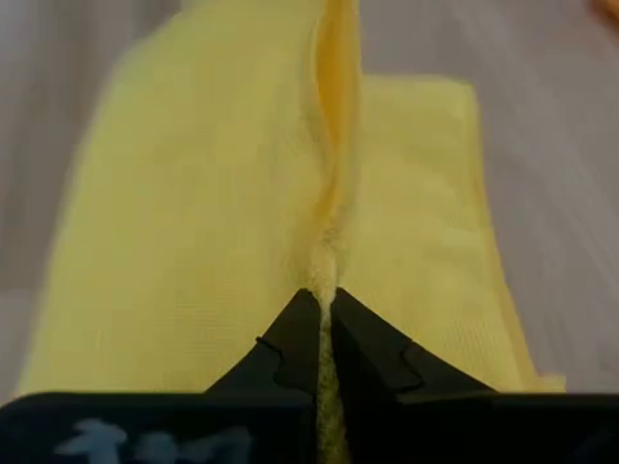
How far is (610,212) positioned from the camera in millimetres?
194

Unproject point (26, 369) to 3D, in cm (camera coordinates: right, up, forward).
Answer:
(-9.8, -4.7, 13.7)

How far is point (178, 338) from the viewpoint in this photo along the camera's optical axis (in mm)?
139

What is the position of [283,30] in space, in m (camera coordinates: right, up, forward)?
(-0.013, 0.097, 0.201)

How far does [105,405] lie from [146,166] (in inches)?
6.02

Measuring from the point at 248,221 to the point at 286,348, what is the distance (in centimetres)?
9.1

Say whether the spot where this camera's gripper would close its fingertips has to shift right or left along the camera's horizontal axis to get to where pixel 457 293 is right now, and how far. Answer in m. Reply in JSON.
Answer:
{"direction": "right", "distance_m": 0.048}

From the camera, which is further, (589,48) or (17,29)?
(589,48)

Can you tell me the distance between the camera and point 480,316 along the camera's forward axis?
0.146 metres

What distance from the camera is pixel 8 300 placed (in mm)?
148

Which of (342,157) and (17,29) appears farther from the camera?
(17,29)

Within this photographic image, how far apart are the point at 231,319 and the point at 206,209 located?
0.046m

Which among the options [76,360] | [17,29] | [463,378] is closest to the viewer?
[463,378]

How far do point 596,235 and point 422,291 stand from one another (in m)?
0.096

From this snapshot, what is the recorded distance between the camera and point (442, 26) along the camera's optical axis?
0.794ft

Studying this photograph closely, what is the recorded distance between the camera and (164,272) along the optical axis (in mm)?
150

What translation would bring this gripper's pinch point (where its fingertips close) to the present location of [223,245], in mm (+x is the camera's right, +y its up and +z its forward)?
(-35, 14, 45)

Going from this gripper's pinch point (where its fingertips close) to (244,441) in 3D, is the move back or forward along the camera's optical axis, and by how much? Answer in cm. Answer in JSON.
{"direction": "back", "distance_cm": 7.4}

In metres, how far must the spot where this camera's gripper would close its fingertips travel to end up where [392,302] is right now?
0.042

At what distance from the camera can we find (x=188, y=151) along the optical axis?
0.574 ft

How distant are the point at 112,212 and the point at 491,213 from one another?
0.522 feet

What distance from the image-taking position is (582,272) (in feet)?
0.587

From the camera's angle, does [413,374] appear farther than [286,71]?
No

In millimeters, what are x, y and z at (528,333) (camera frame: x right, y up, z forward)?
(83, -39, 164)

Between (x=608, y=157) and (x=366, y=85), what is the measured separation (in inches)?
4.76

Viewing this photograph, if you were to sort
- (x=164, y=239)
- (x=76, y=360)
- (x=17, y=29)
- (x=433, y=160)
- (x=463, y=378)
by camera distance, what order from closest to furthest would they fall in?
(x=463, y=378)
(x=76, y=360)
(x=164, y=239)
(x=433, y=160)
(x=17, y=29)

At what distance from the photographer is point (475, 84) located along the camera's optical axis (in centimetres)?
22.3
